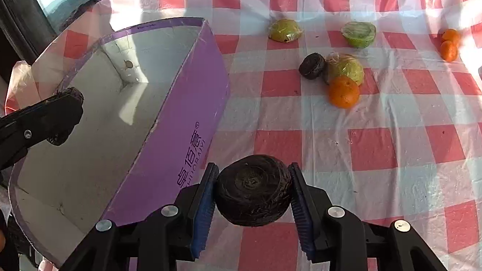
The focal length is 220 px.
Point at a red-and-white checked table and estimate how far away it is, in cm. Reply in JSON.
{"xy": [378, 150], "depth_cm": 22.8}
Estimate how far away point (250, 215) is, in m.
0.091
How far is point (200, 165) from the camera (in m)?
0.251
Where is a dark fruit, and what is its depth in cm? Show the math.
Position in the image: (312, 65)
Edges: (304, 78), (320, 54)
Apparent span = √((320 - 304)² + (78 - 54)²) = 29 px
Actual span ≈ 4.1 cm
Distance = focal length · actual span / apparent span = 220 · 4.1 / 29 = 31.1 cm
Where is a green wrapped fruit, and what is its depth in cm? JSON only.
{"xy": [347, 68], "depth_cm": 27.7}
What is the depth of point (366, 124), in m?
0.252
